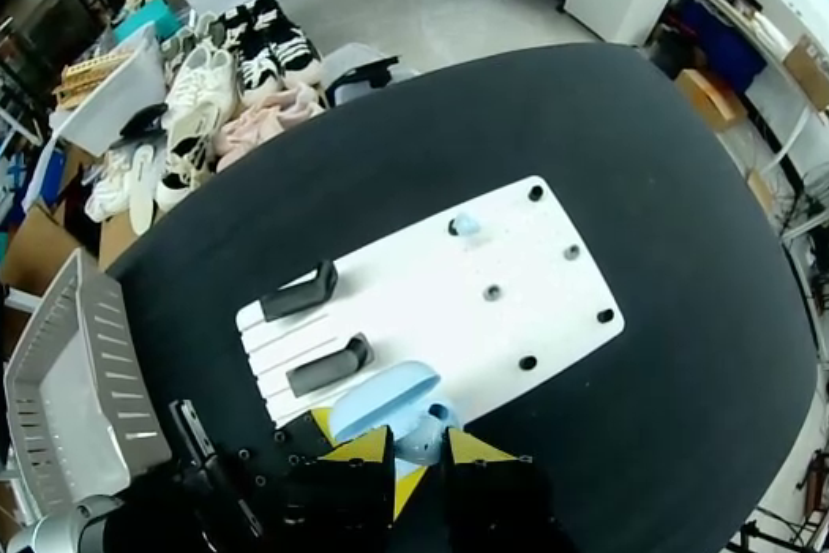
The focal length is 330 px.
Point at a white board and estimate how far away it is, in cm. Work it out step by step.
Pixel: (414, 289)
Endpoints: (383, 239), (474, 420)
Apparent span = sqrt((474 - 383)^2 + (420 - 239)^2) = 203 px
Actual span: about 15.9 cm
Depth = focal length * actual span / apparent span = 330 * 15.9 / 203 = 25.8 cm
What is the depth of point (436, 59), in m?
1.310
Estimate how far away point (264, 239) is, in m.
0.280
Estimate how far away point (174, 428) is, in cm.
24.5
